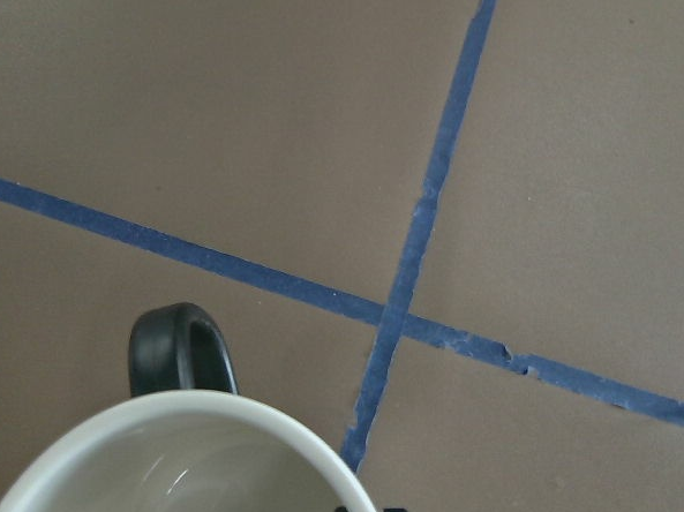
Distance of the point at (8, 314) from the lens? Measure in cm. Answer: roughly 24.8 cm
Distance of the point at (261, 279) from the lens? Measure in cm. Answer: roughly 24.6 cm
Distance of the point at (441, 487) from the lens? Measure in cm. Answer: roughly 22.1 cm
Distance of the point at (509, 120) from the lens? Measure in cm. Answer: roughly 26.3 cm
